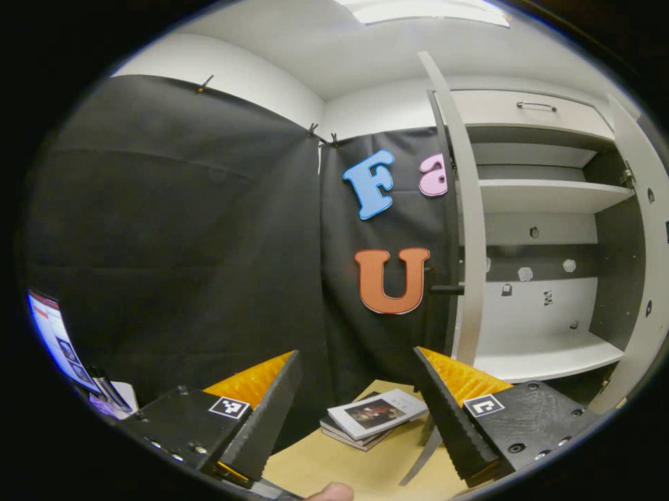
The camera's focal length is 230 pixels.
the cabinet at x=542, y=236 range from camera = 42.4 centimetres.
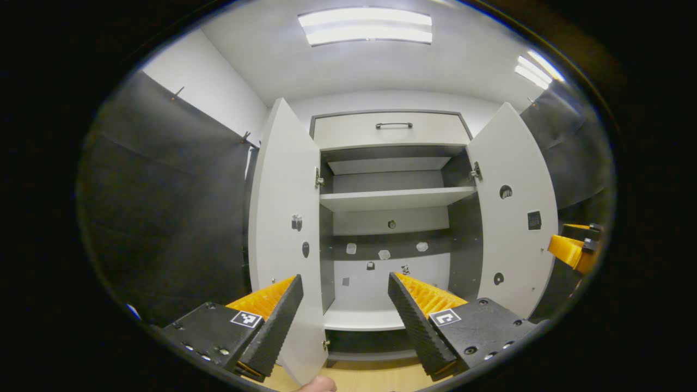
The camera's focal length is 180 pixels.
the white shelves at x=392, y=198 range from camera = 49.9 centimetres.
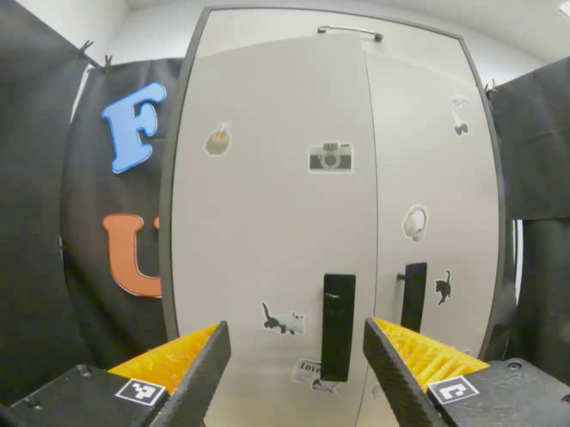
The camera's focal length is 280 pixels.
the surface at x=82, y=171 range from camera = 77.3 centimetres.
